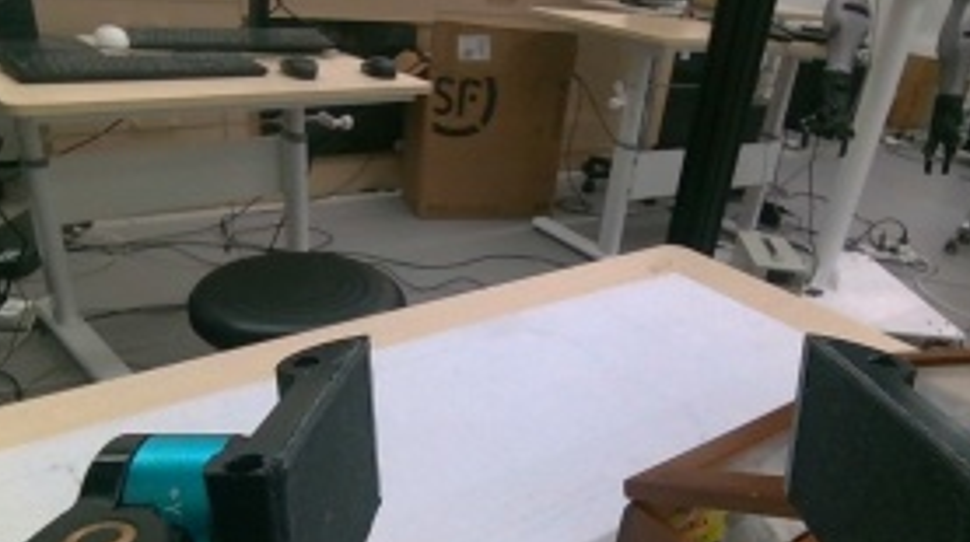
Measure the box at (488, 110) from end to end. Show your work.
True span ≈ 62.0 cm
Endpoints: (473, 215), (500, 28)
Span in pixels = sqrt((500 - 473)^2 + (215 - 28)^2) = 189 px
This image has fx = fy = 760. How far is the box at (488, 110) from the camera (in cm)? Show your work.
Depth = focal length * true span / span in pixels = 760 * 62.0 / 189 = 249.3 cm
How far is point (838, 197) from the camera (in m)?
2.221
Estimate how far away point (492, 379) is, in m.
0.525
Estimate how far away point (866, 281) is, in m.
2.504
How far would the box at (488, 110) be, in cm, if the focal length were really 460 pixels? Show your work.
Depth = focal length * true span / span in pixels = 460 * 62.0 / 189 = 150.9 cm
